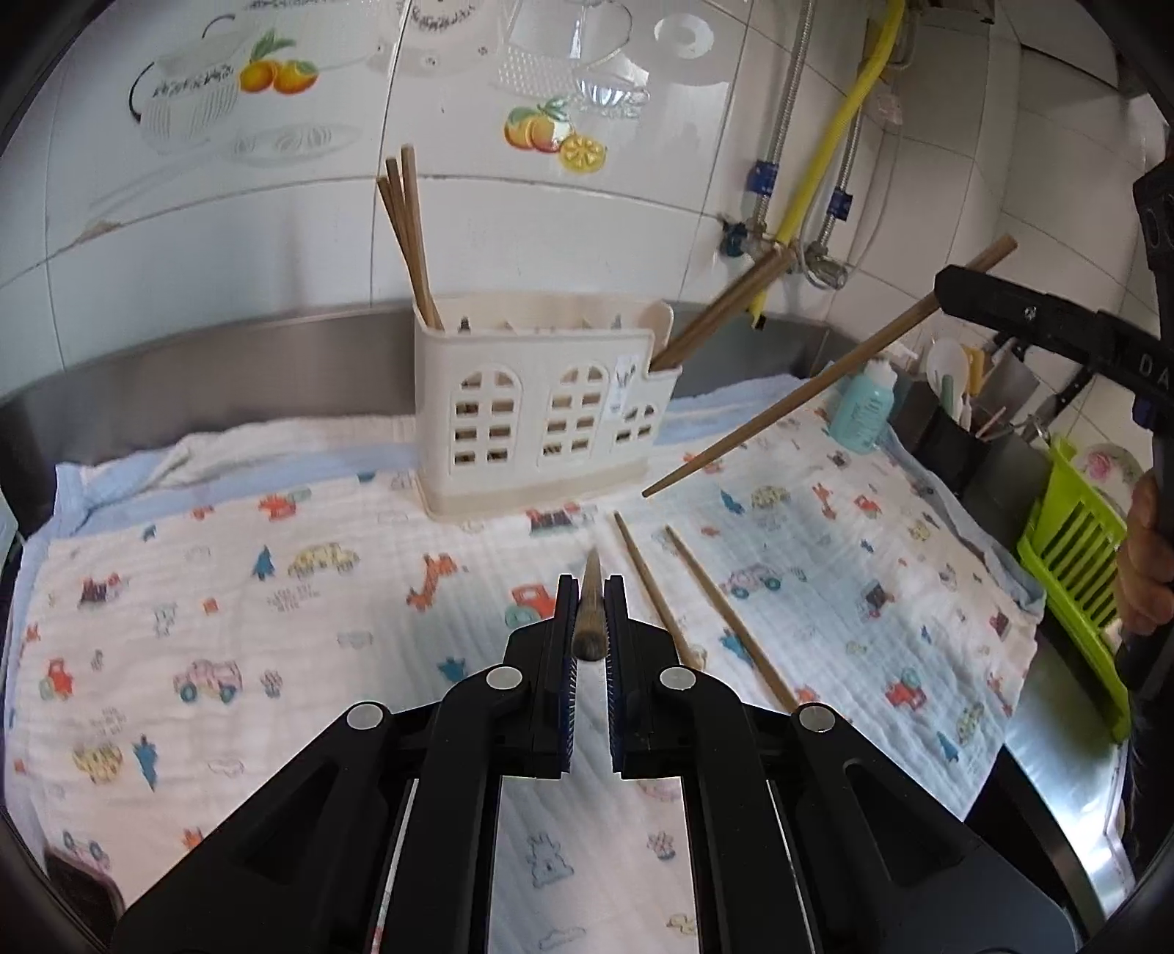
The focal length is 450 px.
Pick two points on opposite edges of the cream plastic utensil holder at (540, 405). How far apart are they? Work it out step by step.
True size: about 15.7 cm
Edge pixels: (544, 294), (551, 503)
Apparent size = sqrt((551 - 544)^2 + (503 - 294)^2) = 209 px
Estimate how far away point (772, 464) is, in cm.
45.8
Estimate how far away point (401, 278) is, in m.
0.33
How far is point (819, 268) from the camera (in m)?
0.49
